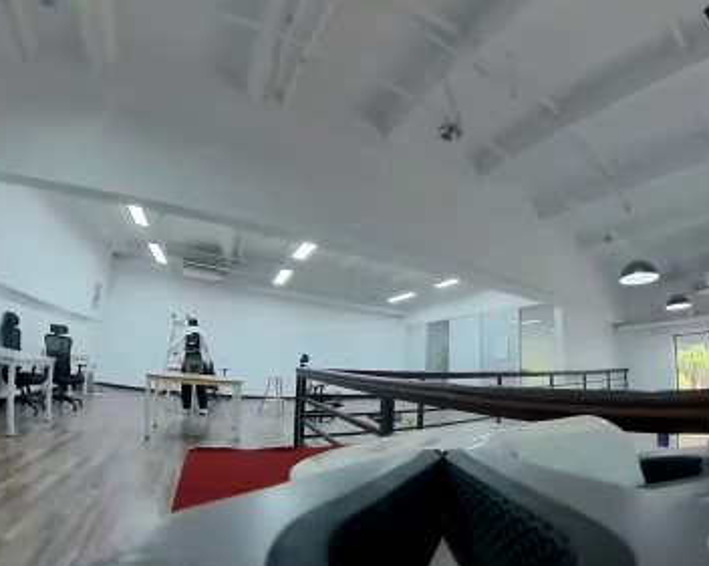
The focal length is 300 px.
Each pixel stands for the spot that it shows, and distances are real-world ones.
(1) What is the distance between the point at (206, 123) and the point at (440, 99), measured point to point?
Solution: Around 206.9 cm.
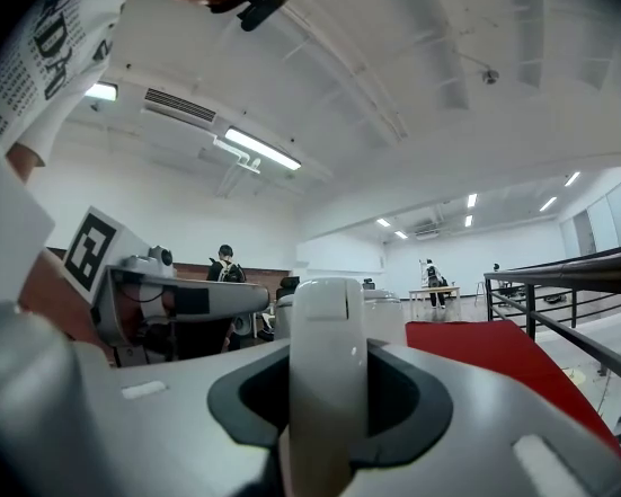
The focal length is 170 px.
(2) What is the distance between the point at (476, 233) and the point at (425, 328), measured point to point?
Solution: Around 610.2 cm.
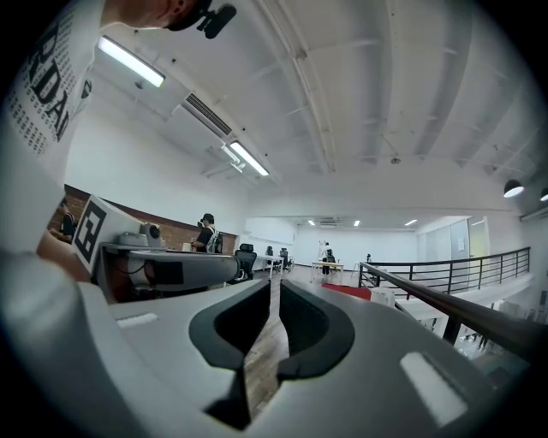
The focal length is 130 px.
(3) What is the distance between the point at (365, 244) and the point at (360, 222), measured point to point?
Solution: Around 110.7 cm.
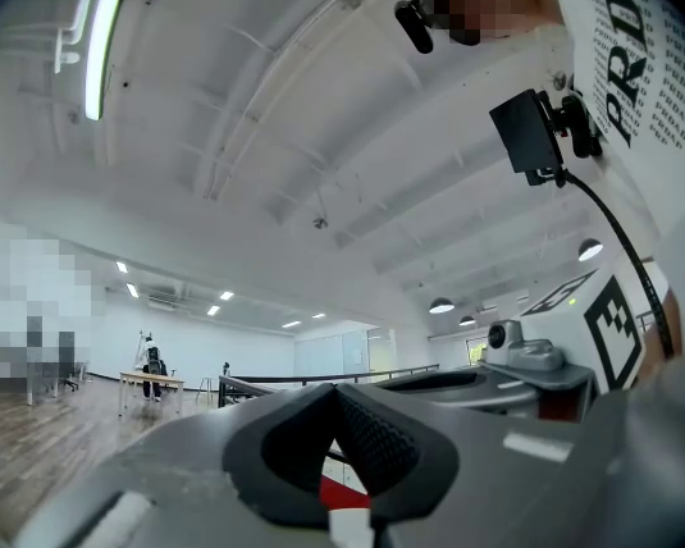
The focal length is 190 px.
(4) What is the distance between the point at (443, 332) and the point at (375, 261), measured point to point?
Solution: Around 337.9 cm.
